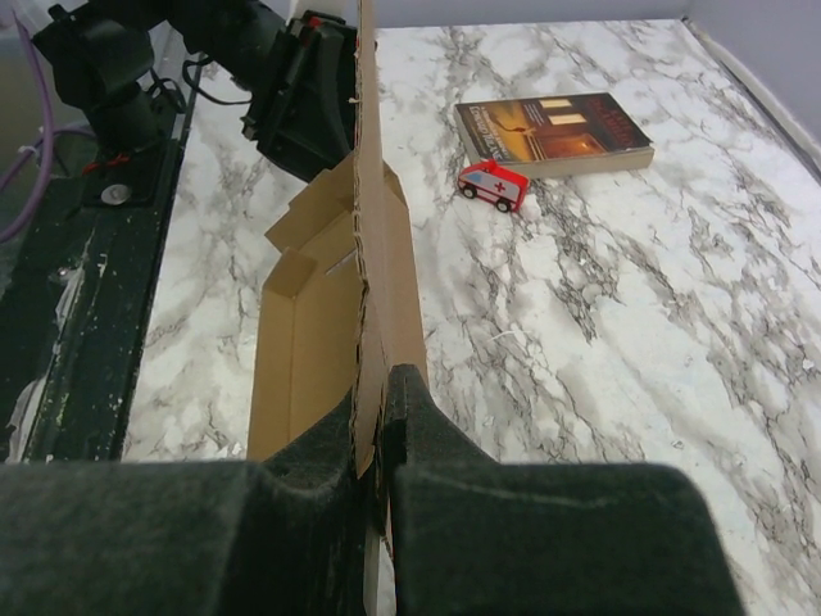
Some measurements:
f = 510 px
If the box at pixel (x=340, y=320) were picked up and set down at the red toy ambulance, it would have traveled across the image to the right.
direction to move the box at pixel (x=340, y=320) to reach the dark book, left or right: right
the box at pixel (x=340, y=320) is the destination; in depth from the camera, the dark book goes closer
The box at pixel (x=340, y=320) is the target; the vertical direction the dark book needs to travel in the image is down.
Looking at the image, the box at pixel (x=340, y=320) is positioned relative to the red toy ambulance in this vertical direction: down.
